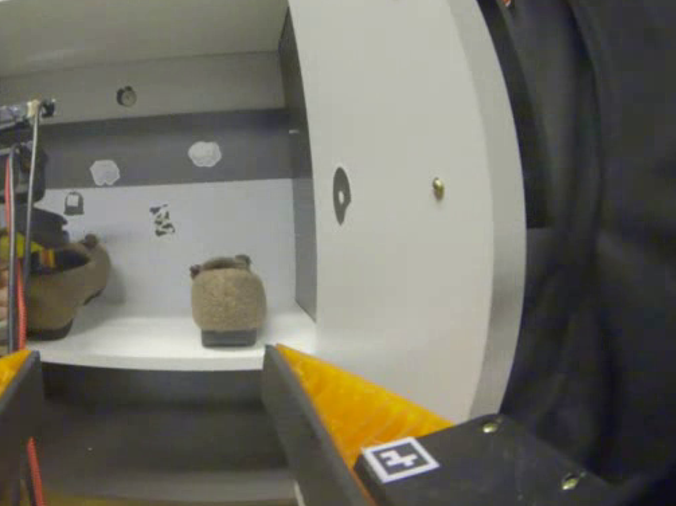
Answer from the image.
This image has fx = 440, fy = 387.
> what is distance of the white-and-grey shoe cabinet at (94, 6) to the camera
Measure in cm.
37.7 cm
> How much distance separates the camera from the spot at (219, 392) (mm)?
627 mm
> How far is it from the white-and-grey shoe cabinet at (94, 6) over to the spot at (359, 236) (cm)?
45.0 cm
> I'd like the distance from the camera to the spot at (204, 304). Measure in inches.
15.5 in
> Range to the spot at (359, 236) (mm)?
267 mm
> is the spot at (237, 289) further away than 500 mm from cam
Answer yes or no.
no
